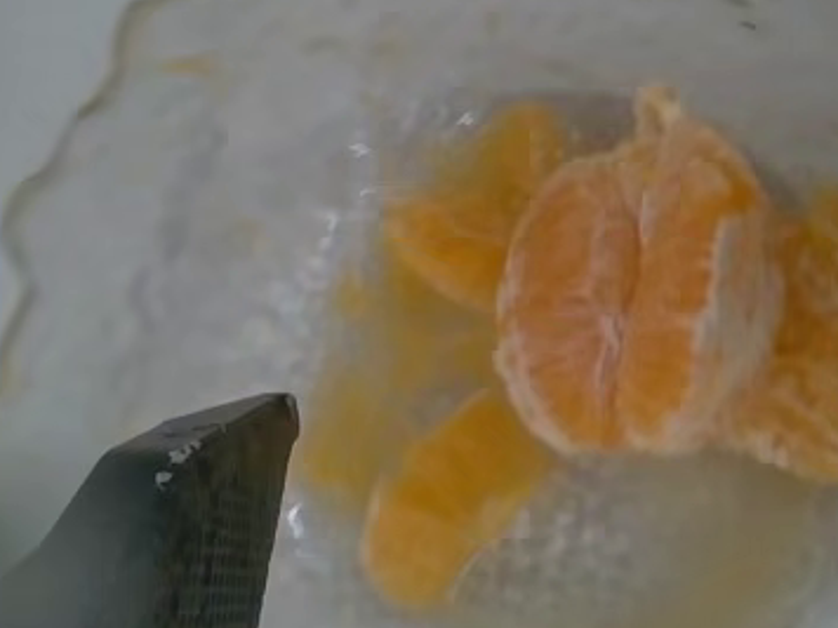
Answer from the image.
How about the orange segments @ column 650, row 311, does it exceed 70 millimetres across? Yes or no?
No.
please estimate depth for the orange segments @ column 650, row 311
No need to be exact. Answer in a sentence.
The orange segments @ column 650, row 311 is at a depth of 0.15 metres.
